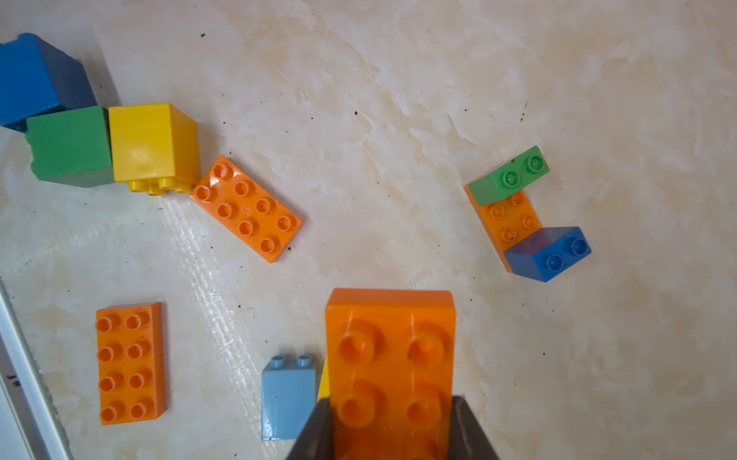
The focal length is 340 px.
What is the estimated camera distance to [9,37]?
0.219 metres

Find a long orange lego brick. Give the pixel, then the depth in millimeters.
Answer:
(390, 353), 81 millimeters

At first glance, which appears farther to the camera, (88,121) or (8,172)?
(8,172)

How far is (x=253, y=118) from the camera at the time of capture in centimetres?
22.3

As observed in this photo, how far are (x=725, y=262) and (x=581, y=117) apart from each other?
0.488 ft

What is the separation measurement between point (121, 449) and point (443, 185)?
0.839 feet

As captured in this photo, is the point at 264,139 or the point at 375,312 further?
the point at 264,139

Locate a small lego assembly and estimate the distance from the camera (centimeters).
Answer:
[512, 214], 21.7 centimeters

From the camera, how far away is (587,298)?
0.228m

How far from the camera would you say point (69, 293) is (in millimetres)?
217

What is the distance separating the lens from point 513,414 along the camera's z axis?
0.224m

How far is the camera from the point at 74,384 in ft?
0.707

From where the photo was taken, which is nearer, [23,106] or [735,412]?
[23,106]

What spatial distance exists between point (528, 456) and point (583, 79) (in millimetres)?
250

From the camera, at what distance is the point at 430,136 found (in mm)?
227

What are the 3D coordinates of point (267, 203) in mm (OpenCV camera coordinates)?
(-61, -15, 208)

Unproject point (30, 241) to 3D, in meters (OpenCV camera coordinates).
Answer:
(-0.206, 0.007, 0.217)

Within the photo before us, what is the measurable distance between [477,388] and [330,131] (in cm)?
19.0

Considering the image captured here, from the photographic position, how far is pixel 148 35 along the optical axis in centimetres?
22.2
